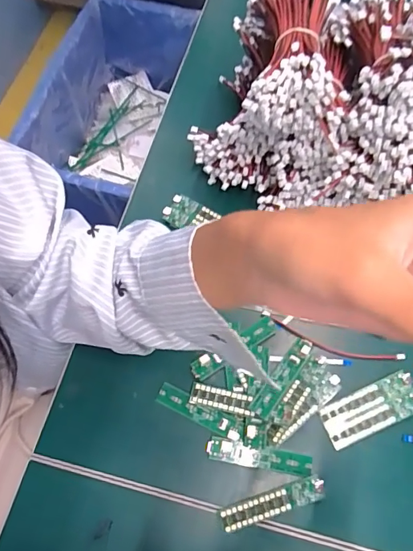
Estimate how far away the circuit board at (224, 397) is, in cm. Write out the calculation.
Edges: (190, 396), (252, 412)
Actual span ≈ 5.4 cm
Span in pixels = √((252 - 190)² + (412 - 396)²) = 64 px
Focal length ≈ 440 px
Depth = focal length × actual span / span in pixels = 440 × 5.4 / 64 = 37.1 cm
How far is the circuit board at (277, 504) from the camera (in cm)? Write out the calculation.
Edges: (221, 522), (324, 484)
Actual span ≈ 8.5 cm
Span in pixels = √((324 - 221)² + (522 - 484)²) = 110 px
Depth = focal length × actual span / span in pixels = 440 × 8.5 / 110 = 34.0 cm
